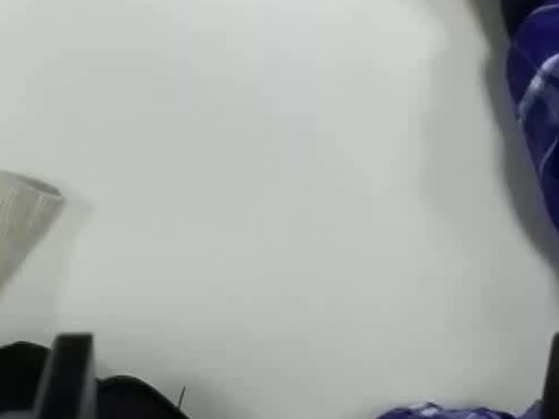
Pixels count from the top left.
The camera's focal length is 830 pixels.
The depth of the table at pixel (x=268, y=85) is thirty-seven centimetres.
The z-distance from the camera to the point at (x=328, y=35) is thirty-seven centimetres.
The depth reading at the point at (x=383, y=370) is forty-one centimetres.
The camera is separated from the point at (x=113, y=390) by thirty-six centimetres.
